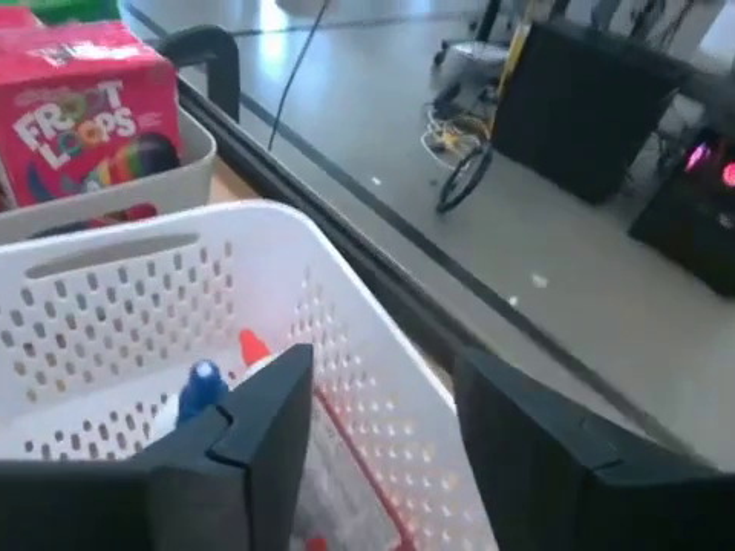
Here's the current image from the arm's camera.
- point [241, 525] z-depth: 58 mm.
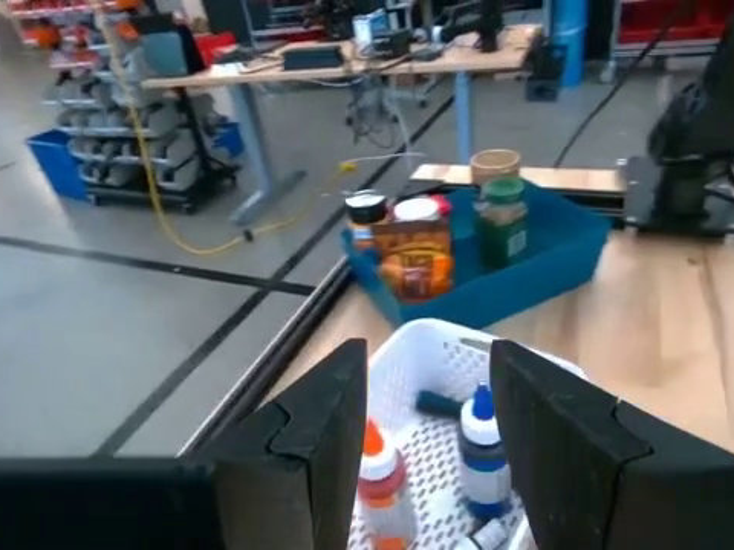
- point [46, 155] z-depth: 3343 mm.
